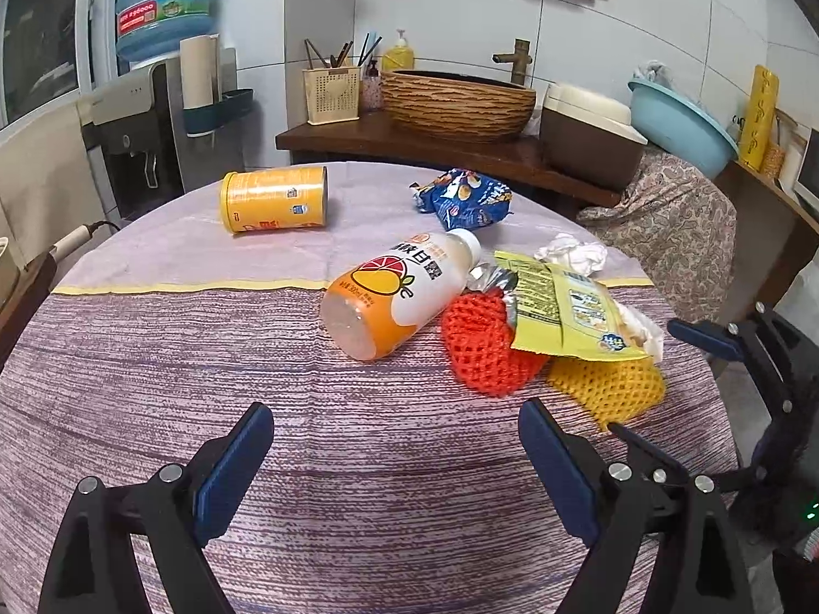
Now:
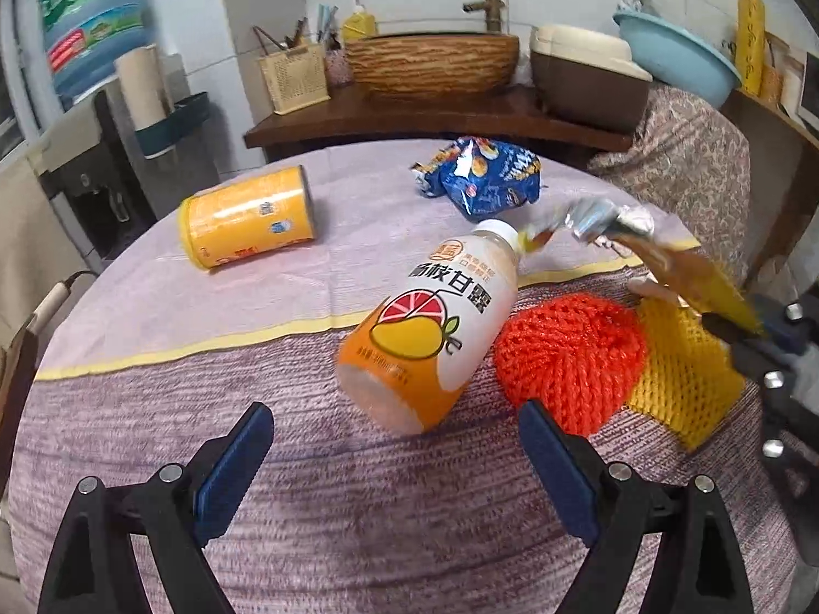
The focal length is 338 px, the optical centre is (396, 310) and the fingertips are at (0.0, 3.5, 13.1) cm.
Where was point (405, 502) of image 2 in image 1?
[351, 413]
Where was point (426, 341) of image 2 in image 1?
[388, 284]
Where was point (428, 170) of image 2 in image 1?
[423, 189]
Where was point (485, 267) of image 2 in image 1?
[441, 252]
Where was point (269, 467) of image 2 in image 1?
[253, 372]
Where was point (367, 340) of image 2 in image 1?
[348, 278]
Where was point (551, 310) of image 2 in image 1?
[491, 296]
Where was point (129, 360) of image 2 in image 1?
[150, 287]
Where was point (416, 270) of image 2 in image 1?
[393, 247]
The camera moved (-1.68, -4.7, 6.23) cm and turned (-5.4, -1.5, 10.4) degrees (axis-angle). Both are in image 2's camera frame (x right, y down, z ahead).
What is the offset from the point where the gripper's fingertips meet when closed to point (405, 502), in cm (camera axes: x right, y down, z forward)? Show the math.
In image 1: (351, 413)
Lens distortion: too large to triangulate
Depth by eye: about 14.9 cm
Right of the camera: about 0.4 cm
Down from the camera: about 9.6 cm
From the fingertips = (right, down, depth) - fingertips = (0.4, 9.6, 14.9) - (0.0, 3.5, 13.1) = (0.4, 6.1, 1.8) cm
Between the fingers? no
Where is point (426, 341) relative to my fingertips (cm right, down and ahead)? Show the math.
In image 1: (388, 284)
Lens distortion: small
Without the rotation = (388, 284) rotated by (5.4, 1.5, -10.4) degrees = (389, 253)
Shift in y = 253 - 341 = -88 px
Pixels from centre = 253 - 310 = -57 px
Depth = (focal length * move down - pixels from centre * move ahead) / shift = (338 * (-4.7) - (-57) * 6.23) / (-88) = (-1588.6 - (-355.11)) / (-88) = -1233.49 / (-88) = 14.0 cm
Right of the camera = (x - centre x) * depth / focal length = (426 - 396) * 14.0 / 338 = 1.2 cm
Down from the camera = (y - centre y) * depth / focal length = (341 - 310) * 14.0 / 338 = 1.3 cm
From the fingertips = (right, down, depth) - fingertips = (1.2, 1.3, 14.0) - (0.0, 3.5, 13.1) = (1.2, -2.2, 0.9) cm
Between the fingers? no
